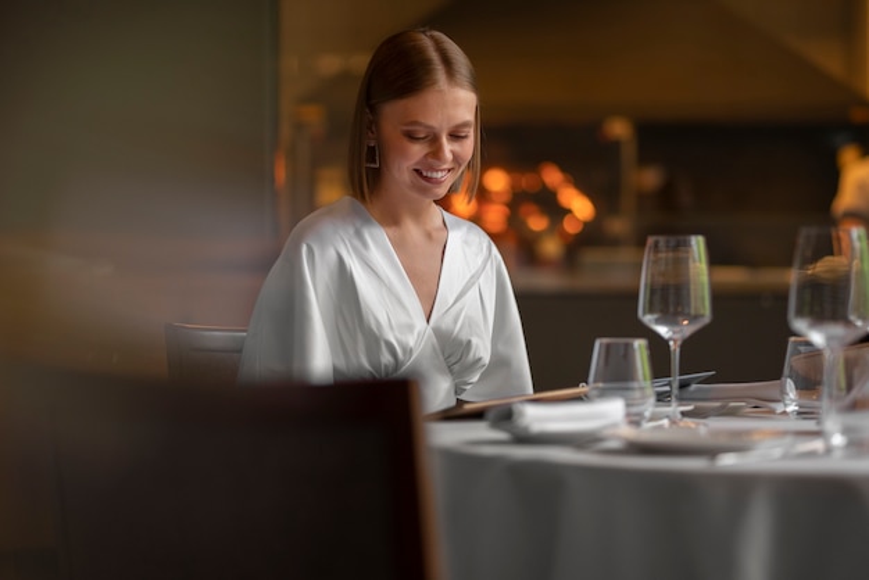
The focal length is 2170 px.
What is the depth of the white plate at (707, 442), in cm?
226.7
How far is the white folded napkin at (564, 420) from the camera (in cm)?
231.5
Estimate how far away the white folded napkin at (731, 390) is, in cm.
278.3
